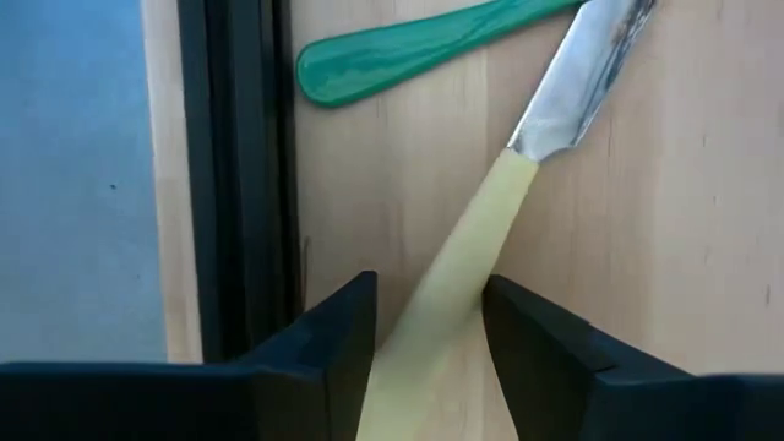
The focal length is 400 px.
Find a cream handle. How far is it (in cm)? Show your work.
Location: (445, 299)
Endpoints: (418, 287), (470, 311)
Size in pixels = √((470 - 418)² + (311 - 287)²) = 57 px
Actual size ≈ 1.5 cm
Depth = focal length × actual size / size in pixels = 400 × 1.5 / 57 = 10.5 cm
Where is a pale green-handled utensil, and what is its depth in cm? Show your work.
Location: (352, 65)
Endpoints: (297, 81), (530, 22)
Size in pixels = √((530 - 297)² + (81 - 22)²) = 240 px
Actual size ≈ 5.9 cm
Depth = focal length × actual size / size in pixels = 400 × 5.9 / 240 = 9.8 cm
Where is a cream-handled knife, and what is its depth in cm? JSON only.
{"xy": [610, 20], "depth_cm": 9.4}
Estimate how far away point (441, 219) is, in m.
0.103
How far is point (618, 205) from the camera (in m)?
0.100
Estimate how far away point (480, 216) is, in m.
0.101
